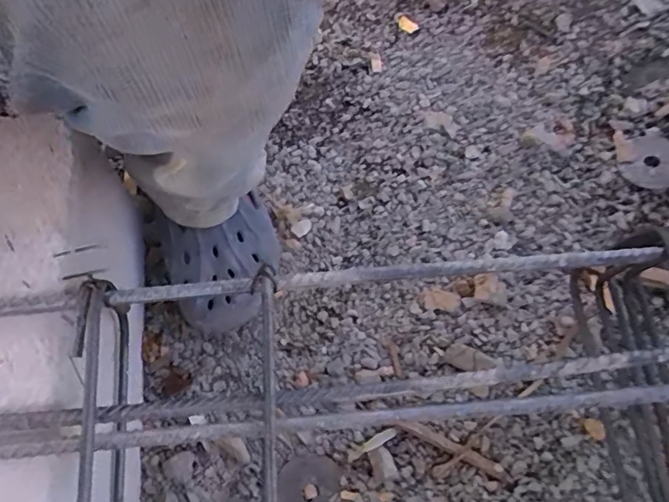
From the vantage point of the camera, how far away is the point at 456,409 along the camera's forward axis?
0.33 metres

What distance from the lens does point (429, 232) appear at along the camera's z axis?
0.60m

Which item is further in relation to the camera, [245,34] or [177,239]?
[177,239]

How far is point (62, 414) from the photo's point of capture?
31.1 cm

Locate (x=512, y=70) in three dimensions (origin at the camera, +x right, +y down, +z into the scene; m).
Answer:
(0.214, -0.217, 0.665)

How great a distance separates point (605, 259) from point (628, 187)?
12.14 inches

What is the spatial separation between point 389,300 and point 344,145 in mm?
183

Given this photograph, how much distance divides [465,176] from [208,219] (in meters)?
0.29

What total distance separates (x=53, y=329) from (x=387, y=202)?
36.4 cm

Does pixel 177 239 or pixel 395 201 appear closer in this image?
pixel 177 239

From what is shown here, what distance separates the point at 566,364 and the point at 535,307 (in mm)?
243

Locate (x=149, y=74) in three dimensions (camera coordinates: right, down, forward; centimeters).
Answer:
(-5.8, -5.6, 17.0)

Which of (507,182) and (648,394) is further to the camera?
(507,182)

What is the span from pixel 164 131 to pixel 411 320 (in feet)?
1.32

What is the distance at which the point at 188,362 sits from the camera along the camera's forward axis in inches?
20.89

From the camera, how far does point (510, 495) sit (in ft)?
1.69

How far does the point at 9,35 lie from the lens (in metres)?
0.16

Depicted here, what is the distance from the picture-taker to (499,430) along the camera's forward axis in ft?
1.74

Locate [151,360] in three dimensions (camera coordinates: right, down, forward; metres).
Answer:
(-0.178, 0.106, 0.529)

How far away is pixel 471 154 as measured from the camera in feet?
2.04

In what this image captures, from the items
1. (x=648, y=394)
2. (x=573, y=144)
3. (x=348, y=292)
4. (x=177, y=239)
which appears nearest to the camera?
(x=648, y=394)

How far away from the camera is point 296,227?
0.58 meters

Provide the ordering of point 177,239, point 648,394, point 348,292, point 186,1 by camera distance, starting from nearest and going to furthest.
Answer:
1. point 186,1
2. point 648,394
3. point 177,239
4. point 348,292
